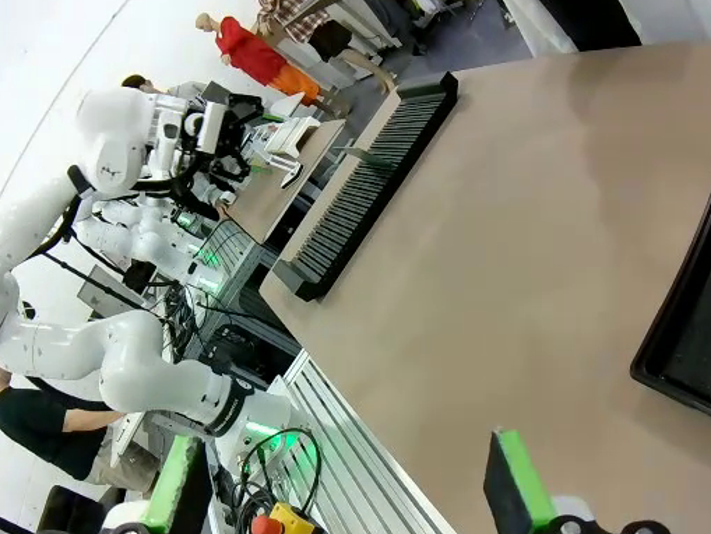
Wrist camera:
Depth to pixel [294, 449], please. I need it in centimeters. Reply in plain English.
The range from the camera to pixel [294, 449] is 94.1 centimeters.
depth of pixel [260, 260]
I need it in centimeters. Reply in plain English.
The range from the camera to pixel [260, 260] is 201.7 centimeters.
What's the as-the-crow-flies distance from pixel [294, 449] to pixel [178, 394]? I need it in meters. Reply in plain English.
The actual distance between pixel [294, 449] and pixel [178, 394] is close to 0.252 meters.
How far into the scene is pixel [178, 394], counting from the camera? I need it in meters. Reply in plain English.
The z-distance from the camera to pixel [178, 394] is 0.904 meters.
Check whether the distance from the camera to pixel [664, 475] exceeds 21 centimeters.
yes
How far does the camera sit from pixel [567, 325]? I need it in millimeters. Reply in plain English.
The camera is separated from pixel [567, 325] by 436 millimeters.
